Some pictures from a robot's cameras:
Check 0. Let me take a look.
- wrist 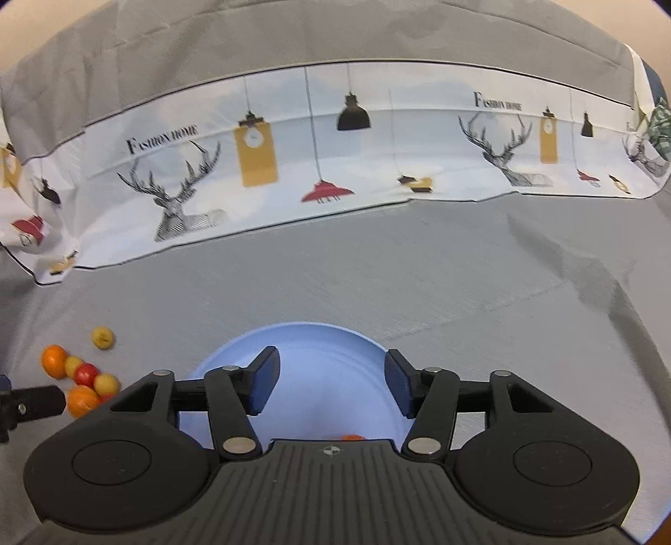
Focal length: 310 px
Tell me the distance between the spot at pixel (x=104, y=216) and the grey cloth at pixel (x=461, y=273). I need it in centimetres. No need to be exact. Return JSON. {"result_cm": 60}
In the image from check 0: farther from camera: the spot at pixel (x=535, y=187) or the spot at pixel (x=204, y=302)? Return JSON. {"result": "spot at pixel (x=535, y=187)"}
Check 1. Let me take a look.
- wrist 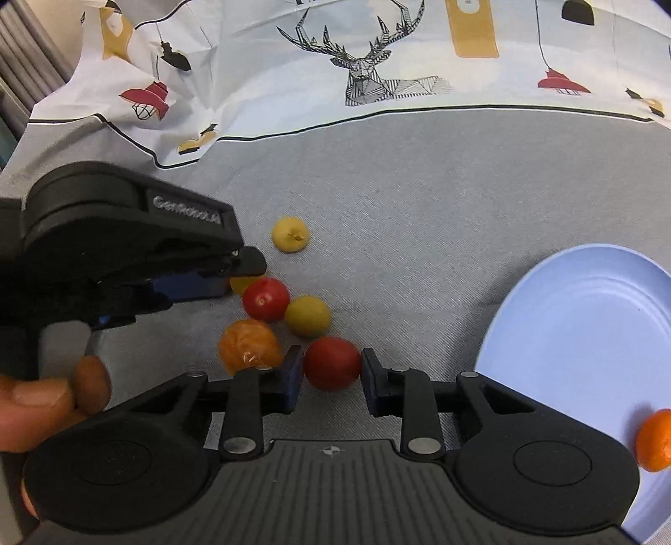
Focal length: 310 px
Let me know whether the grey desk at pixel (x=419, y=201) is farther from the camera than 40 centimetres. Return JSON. {"result": false}
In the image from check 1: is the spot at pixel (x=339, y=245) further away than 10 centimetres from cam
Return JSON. {"result": true}
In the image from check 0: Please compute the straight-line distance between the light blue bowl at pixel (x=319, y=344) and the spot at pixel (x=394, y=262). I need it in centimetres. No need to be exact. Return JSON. {"result_cm": 14}
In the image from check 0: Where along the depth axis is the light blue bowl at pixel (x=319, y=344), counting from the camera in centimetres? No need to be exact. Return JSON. {"result_cm": 28}
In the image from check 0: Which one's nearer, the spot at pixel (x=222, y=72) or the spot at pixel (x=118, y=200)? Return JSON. {"result": "spot at pixel (x=222, y=72)"}
